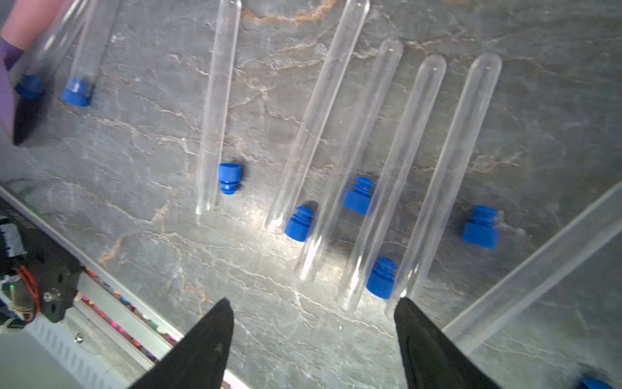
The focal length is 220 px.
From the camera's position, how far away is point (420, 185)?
13.6cm

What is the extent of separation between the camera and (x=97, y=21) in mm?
199

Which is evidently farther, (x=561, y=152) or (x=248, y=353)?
(x=248, y=353)

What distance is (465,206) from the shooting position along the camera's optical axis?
0.428 feet

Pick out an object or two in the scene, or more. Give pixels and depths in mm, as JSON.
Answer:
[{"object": "capped tube", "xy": [87, 46], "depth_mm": 202}]

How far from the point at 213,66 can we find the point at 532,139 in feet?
0.703

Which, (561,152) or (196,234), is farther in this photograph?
(196,234)

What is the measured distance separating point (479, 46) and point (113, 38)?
287mm

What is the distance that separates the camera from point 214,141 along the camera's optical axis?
173mm

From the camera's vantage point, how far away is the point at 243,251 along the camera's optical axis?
17.3cm

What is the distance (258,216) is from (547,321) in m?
0.187

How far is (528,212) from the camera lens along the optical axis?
123 mm

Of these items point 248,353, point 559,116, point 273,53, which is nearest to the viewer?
point 559,116

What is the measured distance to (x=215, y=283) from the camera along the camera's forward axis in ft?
0.597

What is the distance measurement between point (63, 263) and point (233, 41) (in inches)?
10.60

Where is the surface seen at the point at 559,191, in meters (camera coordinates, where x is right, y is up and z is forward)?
(0.134, -0.001, 0.118)

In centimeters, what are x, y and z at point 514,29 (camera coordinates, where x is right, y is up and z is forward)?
(11.1, 8.2, 11.9)

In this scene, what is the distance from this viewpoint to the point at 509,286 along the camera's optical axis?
0.127 metres
